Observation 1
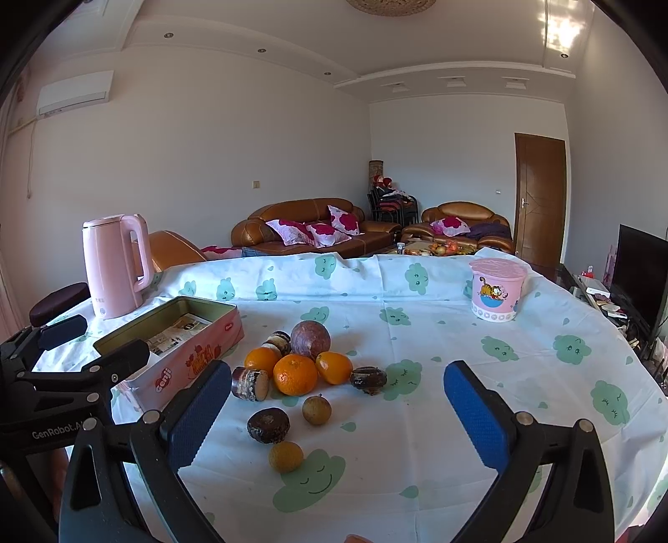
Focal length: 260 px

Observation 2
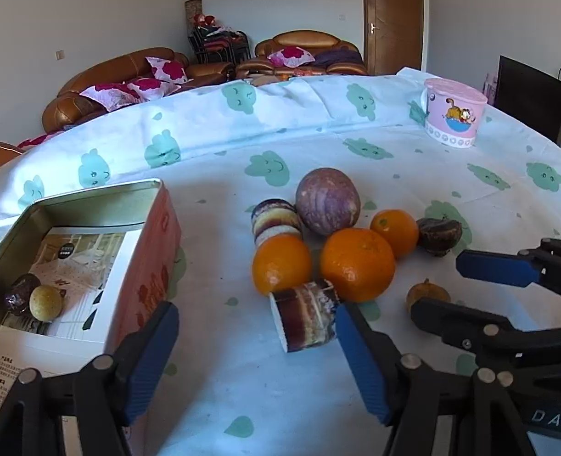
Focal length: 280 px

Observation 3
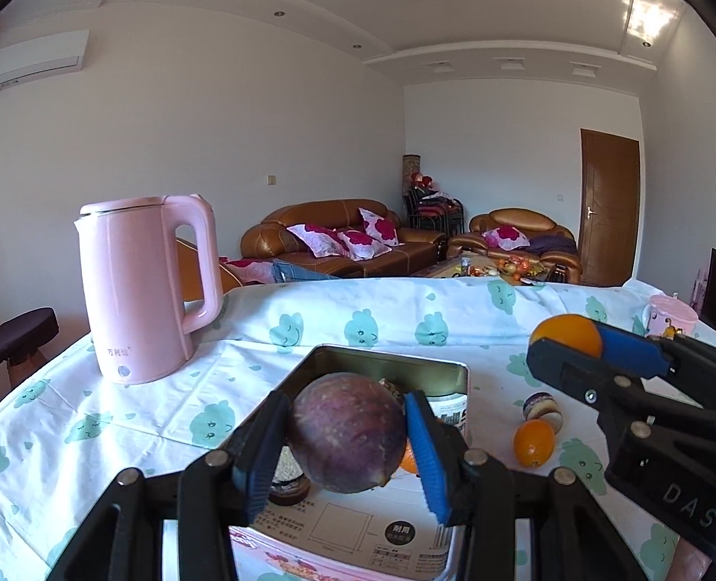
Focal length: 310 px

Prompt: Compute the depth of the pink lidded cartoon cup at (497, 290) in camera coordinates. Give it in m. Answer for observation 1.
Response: 0.337 m

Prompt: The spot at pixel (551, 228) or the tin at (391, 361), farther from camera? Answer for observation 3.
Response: The spot at pixel (551, 228)

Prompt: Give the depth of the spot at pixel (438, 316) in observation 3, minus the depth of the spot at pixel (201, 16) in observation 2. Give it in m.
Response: -2.596 m

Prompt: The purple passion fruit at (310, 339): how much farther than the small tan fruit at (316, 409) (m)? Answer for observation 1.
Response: 0.076 m

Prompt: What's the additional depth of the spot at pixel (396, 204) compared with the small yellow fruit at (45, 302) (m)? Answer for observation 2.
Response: 0.103 m

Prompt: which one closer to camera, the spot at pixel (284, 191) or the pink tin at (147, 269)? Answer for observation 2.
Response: The pink tin at (147, 269)

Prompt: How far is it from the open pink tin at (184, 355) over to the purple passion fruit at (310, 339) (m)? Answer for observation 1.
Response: 0.150 m

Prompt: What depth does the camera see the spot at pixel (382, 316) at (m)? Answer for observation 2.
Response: 0.155 m

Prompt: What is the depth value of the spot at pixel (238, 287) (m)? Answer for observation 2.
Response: 0.174 m

